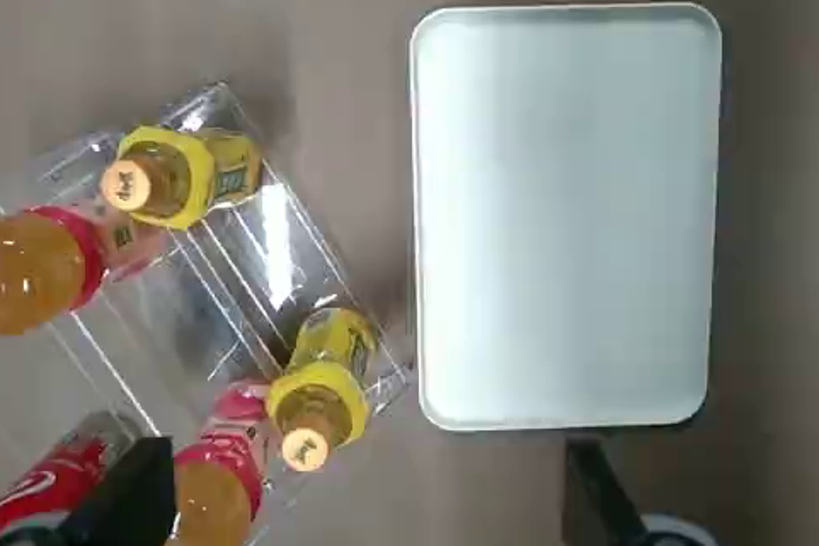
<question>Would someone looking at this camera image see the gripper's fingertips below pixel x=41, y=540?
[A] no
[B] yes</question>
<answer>A</answer>
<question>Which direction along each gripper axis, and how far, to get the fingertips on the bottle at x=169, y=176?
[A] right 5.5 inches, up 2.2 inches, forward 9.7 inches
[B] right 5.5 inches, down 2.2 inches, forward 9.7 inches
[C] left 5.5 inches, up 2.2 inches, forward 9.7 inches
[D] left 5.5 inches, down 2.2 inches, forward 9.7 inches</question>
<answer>C</answer>
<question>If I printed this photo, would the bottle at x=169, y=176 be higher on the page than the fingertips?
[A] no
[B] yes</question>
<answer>B</answer>
